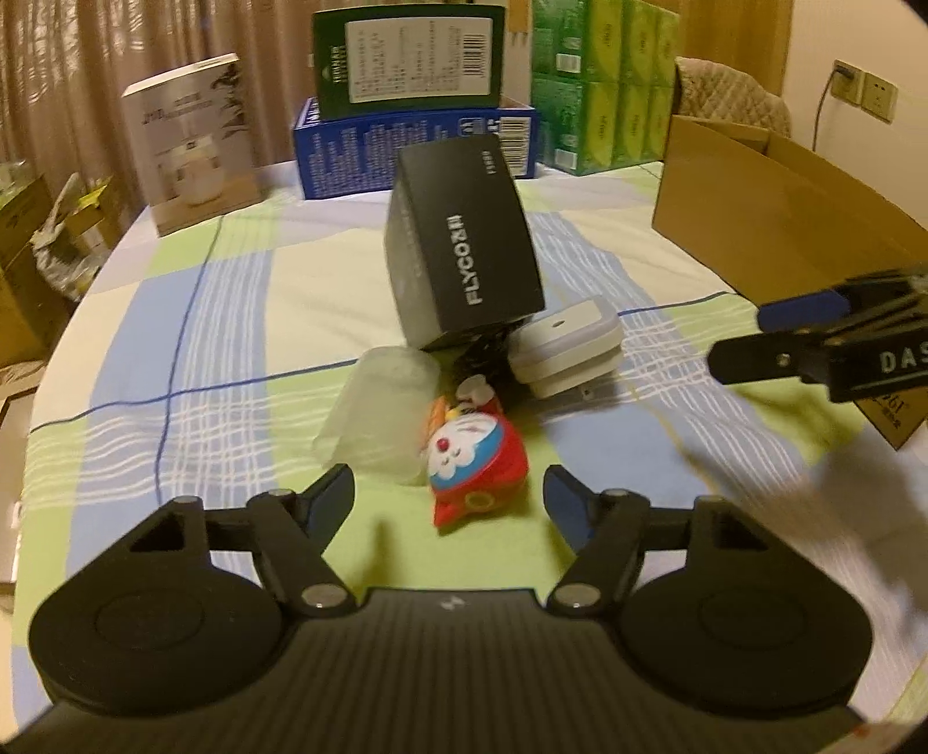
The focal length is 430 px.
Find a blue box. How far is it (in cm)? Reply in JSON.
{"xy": [353, 155], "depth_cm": 42.3}
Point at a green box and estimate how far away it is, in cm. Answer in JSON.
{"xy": [409, 51], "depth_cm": 35.7}
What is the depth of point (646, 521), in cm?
8.6
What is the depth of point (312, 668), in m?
0.044
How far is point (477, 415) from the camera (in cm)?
19.1
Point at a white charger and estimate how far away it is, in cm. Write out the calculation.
Pixel: (564, 351)
Opposite edges: (512, 370), (621, 327)
Apparent size = sqrt((621 - 512)^2 + (370 - 327)^2) = 117 px
Actual size ≈ 6.2 cm
Distance = focal length * actual size / apparent size = 430 * 6.2 / 117 = 22.8 cm
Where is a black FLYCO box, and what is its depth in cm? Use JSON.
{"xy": [464, 244], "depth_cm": 16.0}
